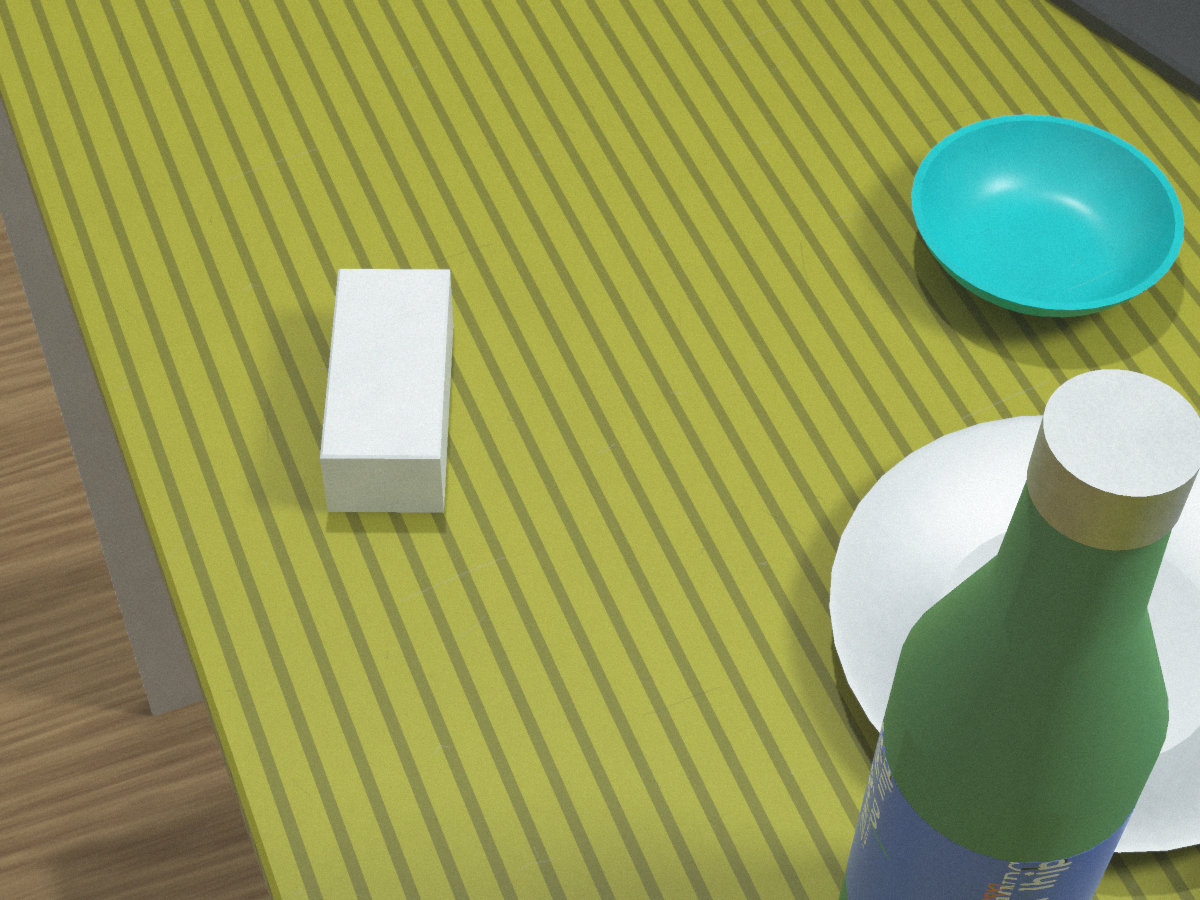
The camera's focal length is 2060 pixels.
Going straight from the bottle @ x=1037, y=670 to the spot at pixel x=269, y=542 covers 30cm.
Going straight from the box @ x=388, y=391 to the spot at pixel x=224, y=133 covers 16cm.
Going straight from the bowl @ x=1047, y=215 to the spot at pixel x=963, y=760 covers 34cm.
